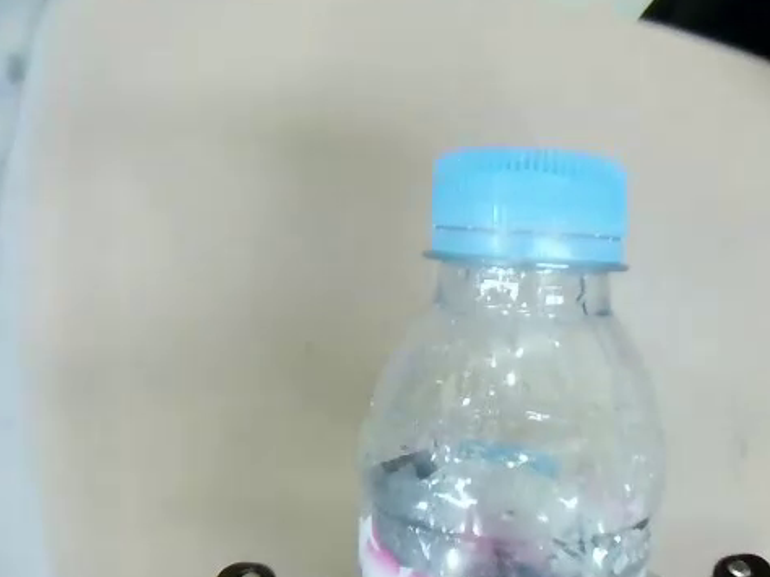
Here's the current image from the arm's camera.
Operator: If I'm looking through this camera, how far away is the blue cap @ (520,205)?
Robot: Roughly 9 cm.
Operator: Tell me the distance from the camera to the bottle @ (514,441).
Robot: Roughly 9 cm.
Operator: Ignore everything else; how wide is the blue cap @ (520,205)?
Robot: Roughly 2 cm.
